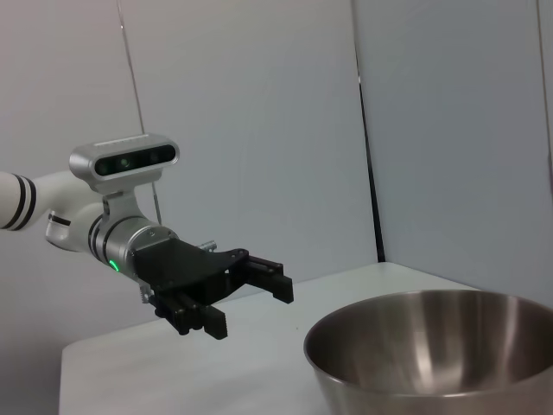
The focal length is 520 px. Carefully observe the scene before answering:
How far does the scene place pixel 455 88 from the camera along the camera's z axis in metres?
0.767

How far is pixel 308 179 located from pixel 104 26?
0.428 meters

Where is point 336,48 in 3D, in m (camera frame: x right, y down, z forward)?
(0.100, -0.296, 0.972)

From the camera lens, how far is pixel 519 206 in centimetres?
70.4

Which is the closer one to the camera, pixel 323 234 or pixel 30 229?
pixel 30 229

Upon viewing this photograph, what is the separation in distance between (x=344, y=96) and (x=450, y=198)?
11.52 inches

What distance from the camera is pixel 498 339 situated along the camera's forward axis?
49.9 centimetres

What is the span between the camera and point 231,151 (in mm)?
916

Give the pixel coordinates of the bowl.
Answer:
(432, 354)

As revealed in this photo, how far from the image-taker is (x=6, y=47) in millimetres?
775

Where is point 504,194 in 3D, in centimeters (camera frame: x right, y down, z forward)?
(30.4, -2.0, 72.4)

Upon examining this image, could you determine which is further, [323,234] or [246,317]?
[323,234]

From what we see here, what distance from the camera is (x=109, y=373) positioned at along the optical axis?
70.2 centimetres

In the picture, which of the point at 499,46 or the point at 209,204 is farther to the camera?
the point at 209,204

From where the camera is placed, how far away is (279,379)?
61.3 cm

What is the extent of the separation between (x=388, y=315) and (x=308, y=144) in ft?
1.580

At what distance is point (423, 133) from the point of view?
2.804 ft

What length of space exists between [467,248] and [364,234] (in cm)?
25.4
